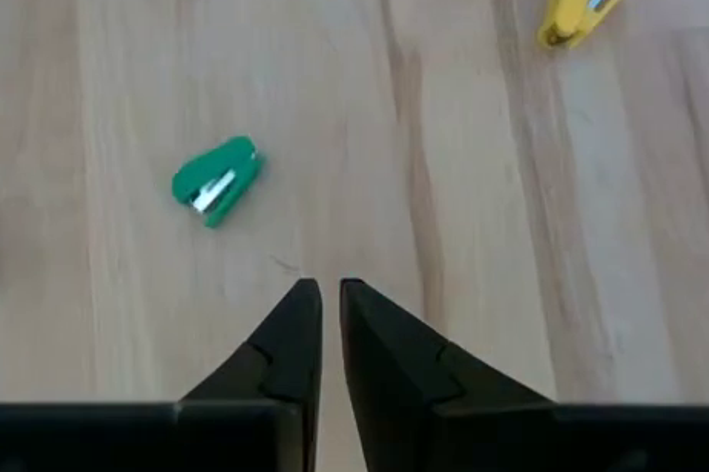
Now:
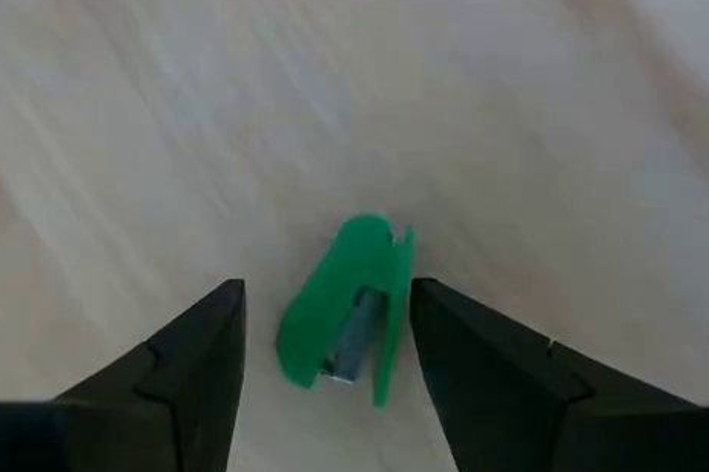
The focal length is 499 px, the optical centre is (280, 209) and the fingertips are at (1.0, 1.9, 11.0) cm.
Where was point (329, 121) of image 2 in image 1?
[257, 93]
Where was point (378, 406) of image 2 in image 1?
[207, 228]
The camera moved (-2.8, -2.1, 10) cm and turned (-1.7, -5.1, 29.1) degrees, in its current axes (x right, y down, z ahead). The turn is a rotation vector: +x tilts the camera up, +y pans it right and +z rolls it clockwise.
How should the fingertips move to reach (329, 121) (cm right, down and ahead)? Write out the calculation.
Same point in image 1: (257, 93)
Lens distortion: small
With the camera's turn undone = (257, 93) rotated by (1.7, 5.1, -29.1) degrees = (242, 93)
Disparity in x = 242 - 329 = -87 px
Pixels from centre = 242 - 280 = -38 px
Depth = (focal length × move right - pixels from centre × move ahead) / disparity = (499 × (-2.8) - (-38) × 10) / (-87) = (-1397.2 - (-380)) / (-87) = -1017.2 / (-87) = 11.7 cm
Right of the camera = (x - centre x) × depth / focal length = (329 - 280) × 11.7 / 499 = 1.1 cm
Down from the camera = (y - centre y) × depth / focal length = (121 - 209) × 11.7 / 499 = -2.1 cm
Offset = (right, down, depth) - fingertips = (1.1, -2.1, 11.7) - (1.0, 1.9, 11.0) = (0.1, -4.0, 0.7) cm
Between the fingers? no
